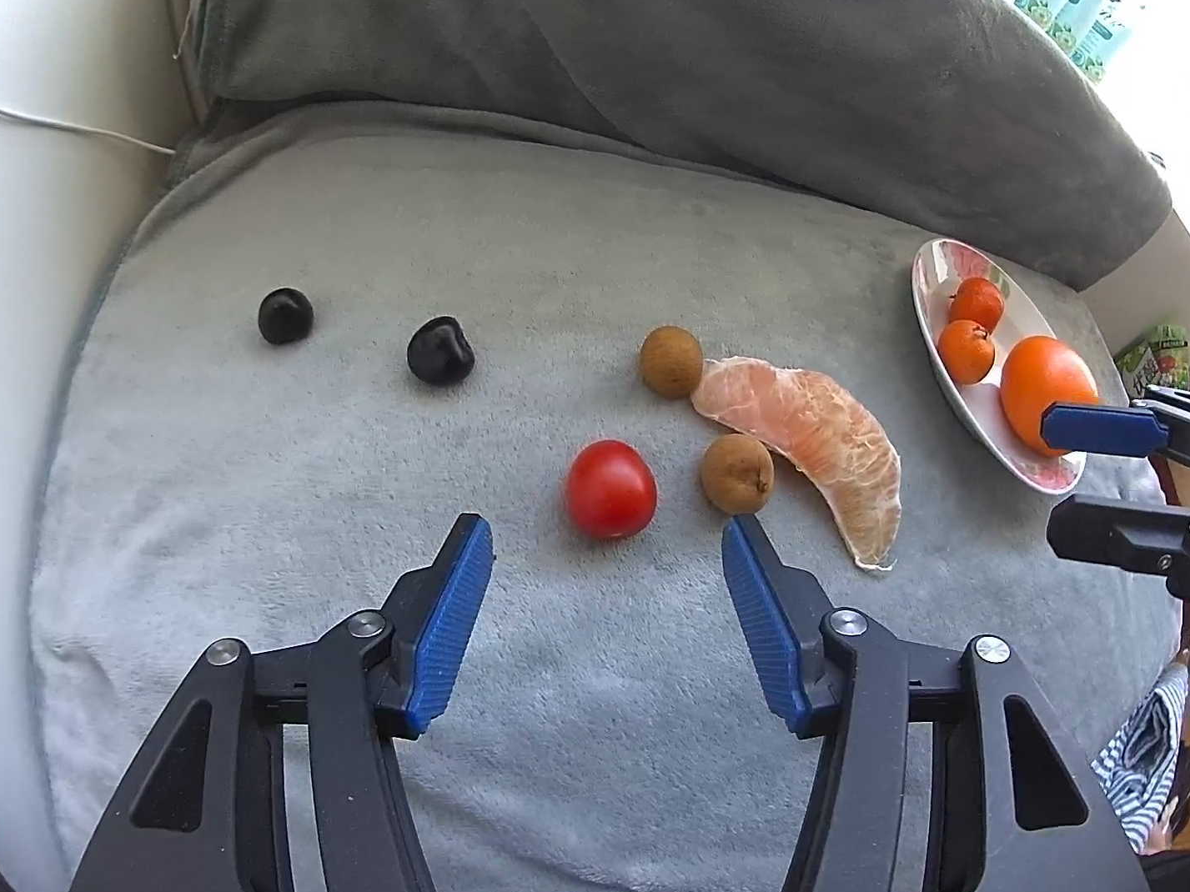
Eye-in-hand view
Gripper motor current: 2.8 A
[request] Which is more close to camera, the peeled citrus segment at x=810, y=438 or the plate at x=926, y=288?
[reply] The peeled citrus segment is nearer.
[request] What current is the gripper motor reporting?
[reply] The gripper motor is reporting 2.8 A.
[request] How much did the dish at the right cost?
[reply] The photo can't tell us what the dish cost.
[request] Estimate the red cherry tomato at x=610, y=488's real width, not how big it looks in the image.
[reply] It's about 3 cm across.
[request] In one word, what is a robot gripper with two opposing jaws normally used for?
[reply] Grasping
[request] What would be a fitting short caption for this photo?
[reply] Robot gripper over scattered fruit
